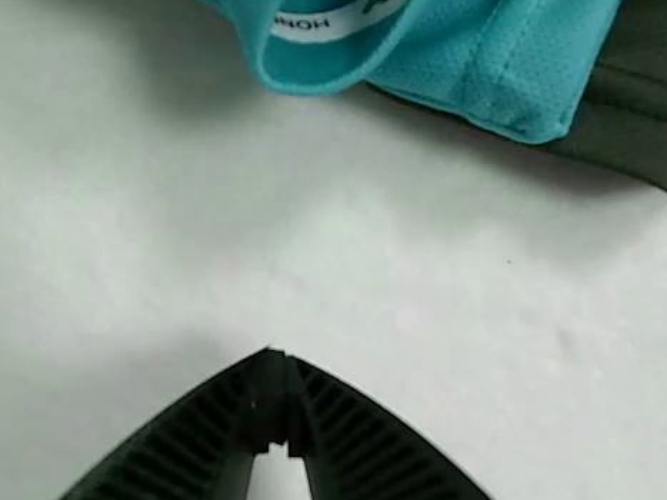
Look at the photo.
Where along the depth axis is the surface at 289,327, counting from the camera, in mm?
173 mm.

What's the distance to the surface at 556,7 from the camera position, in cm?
Around 17.0 cm.

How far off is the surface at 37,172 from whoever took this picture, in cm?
Close to 17.9 cm.

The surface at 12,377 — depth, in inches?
Around 6.6 in.

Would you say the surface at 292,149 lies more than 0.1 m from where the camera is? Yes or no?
yes

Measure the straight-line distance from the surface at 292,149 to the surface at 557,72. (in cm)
I'd say 7.2 cm.

